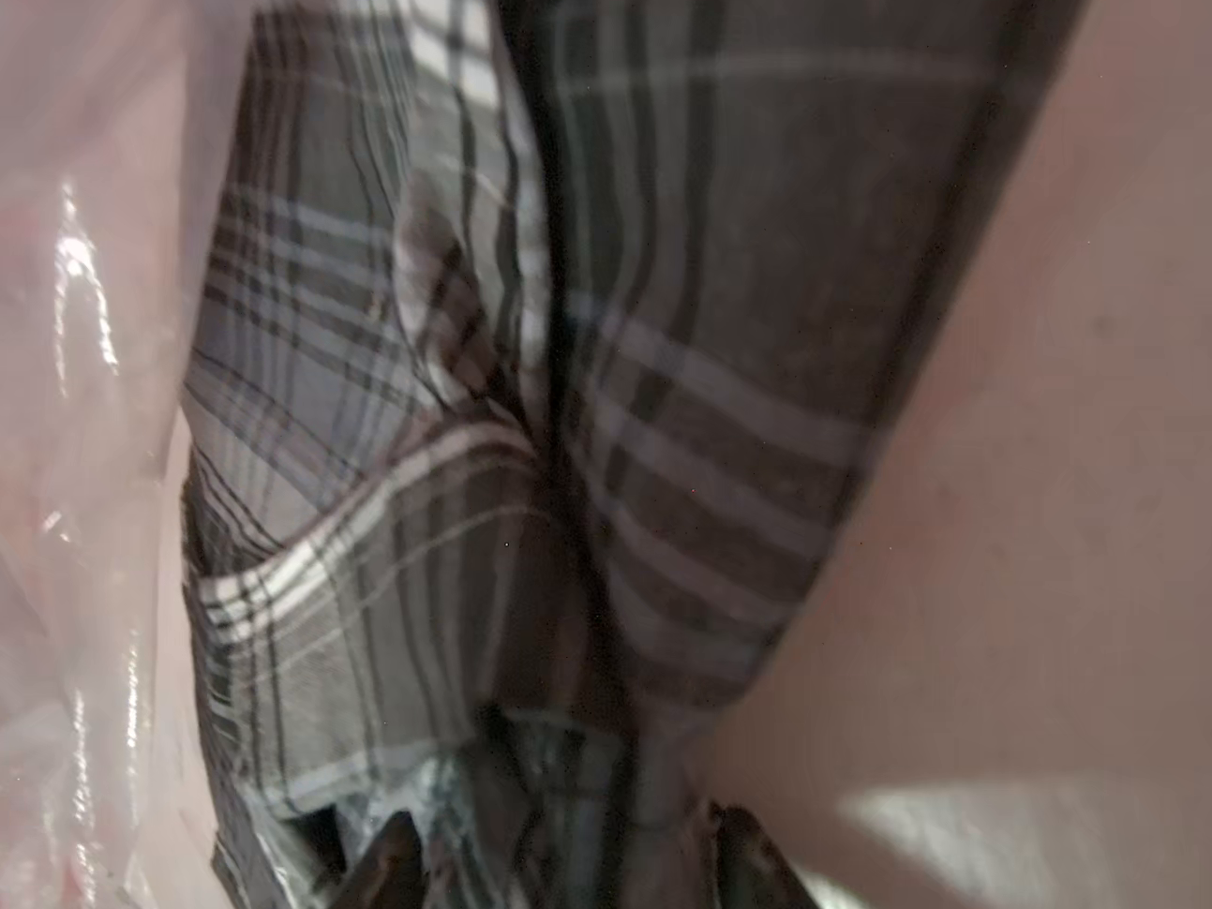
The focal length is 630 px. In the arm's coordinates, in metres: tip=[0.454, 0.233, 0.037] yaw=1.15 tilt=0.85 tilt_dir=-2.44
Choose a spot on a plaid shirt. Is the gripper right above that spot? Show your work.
Plaid shirt: at (616, 177)
Spot straight below the gripper: (576, 847)
Error right in the picture ≈ 0.008 m
Error up in the picture ≈ 0.087 m
Picture right, in the arm's axes = (cos(yaw), sin(yaw)) = (cos(1.15), sin(1.15)) = (0.408, 0.913)
Picture up, in the arm's axes = (-sin(yaw), cos(yaw)) = (-0.913, 0.408)
Move = error right × picture right + error up × picture up = 0.008 × (0.408, 0.913) + 0.087 × (-0.913, 0.408) = (-0.076, 0.043) m
Target = tip + move = (0.454, 0.233) + (-0.076, 0.043) = (0.378, 0.276) m
Length of the move = √((-0.076)² + 0.043²) = 0.087 m
Lined up (within 0.02 m)? 0.087 ≥ 0.02, so no
